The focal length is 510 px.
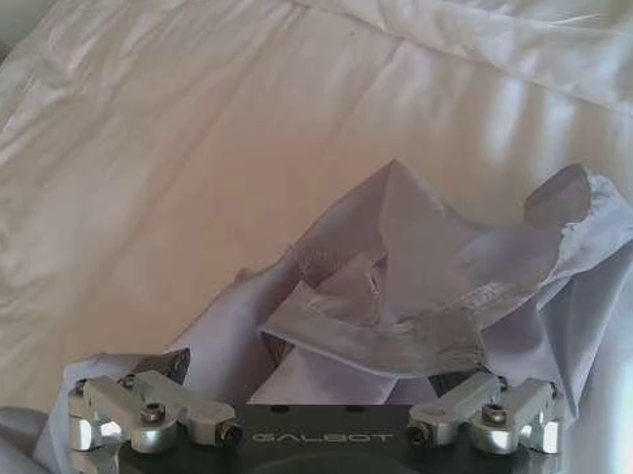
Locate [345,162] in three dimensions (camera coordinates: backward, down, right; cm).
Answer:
(-42.2, -6.1, 2.3)

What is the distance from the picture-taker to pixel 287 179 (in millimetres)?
451

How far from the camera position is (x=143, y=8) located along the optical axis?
856 mm

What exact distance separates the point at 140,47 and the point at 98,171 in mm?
232

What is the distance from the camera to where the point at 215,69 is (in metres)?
0.61

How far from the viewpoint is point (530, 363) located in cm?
23.7

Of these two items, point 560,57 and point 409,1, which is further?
point 409,1

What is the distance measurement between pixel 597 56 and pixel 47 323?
0.60 m

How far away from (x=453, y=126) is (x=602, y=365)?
0.633ft

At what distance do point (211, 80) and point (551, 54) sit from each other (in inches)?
15.61

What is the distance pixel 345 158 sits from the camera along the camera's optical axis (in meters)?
0.42

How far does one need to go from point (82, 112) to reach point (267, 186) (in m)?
0.53

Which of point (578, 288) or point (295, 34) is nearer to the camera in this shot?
point (578, 288)

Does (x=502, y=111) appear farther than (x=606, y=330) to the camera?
Yes

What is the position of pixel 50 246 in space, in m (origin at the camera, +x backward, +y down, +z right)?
(-0.670, 0.013, -0.363)

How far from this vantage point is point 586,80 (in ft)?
1.04

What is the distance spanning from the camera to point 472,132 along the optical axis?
0.36m

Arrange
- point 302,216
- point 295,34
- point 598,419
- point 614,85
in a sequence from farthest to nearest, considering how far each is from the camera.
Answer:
point 295,34 → point 302,216 → point 614,85 → point 598,419

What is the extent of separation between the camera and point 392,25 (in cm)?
44.2

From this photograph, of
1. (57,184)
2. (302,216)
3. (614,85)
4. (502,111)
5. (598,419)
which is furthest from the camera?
(57,184)

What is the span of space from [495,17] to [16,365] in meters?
0.62

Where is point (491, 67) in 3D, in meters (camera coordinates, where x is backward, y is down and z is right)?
(-0.373, -0.121, 0.124)

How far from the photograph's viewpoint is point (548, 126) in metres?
0.33
